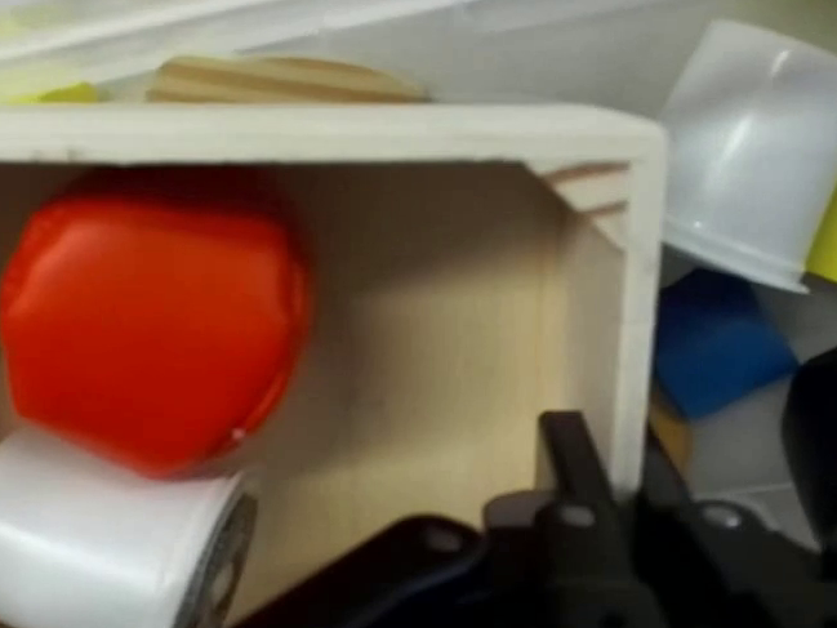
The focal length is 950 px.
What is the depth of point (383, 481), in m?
0.219
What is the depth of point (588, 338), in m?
0.166
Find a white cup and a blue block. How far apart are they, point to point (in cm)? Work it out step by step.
White cup: pixel (89, 552), depth ~ 17.4 cm
Blue block: pixel (715, 341), depth ~ 23.5 cm
Offset in the image plane ~ 14.0 cm
Depth offset = 23.5 - 17.4 = 6.1 cm
Distance = sqrt(offset in the image plane**2 + depth offset**2) = sqrt(14.0**2 + 6.1**2) = 15.3 cm
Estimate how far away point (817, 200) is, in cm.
19.7
